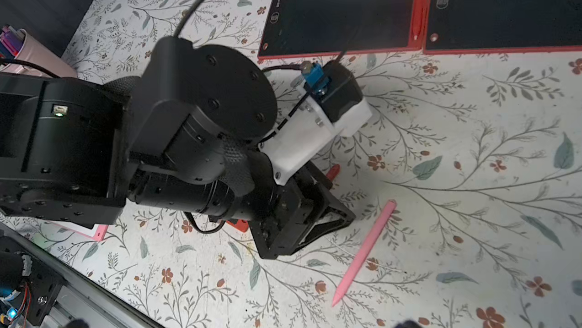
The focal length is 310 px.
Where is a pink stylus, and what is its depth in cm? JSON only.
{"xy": [373, 235], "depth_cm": 32.0}
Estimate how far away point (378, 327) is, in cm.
29.0
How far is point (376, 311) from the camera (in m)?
0.296
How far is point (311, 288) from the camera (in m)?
0.327
